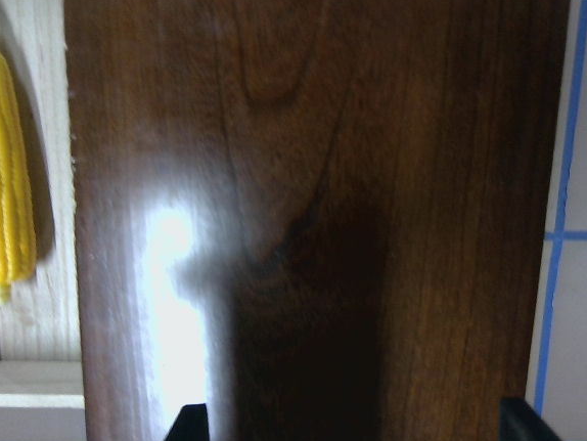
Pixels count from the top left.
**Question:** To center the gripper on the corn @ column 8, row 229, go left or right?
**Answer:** left

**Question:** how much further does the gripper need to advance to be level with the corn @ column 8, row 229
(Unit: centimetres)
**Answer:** 21.4 centimetres

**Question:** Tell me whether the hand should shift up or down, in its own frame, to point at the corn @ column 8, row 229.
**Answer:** up

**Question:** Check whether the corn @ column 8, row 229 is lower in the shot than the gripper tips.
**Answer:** no

